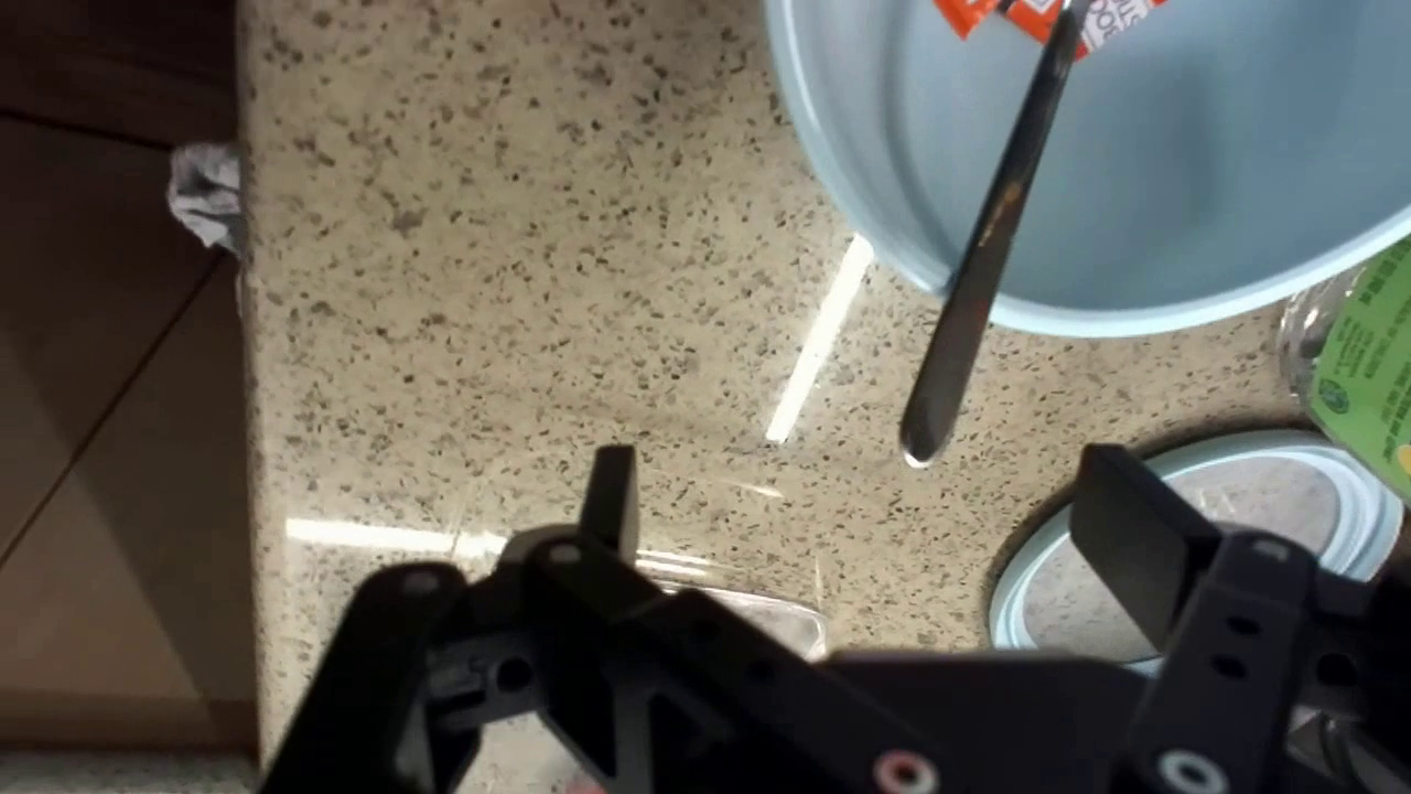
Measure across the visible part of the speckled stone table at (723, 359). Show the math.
Physical size ≈ 36.4 cm
Opposite edges: (252, 374), (1258, 343)
Apparent size = √((1258 − 252)² + (374 − 343)²) = 1006 px
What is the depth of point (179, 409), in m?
0.637
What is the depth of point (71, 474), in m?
0.561
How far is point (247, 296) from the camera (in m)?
0.251
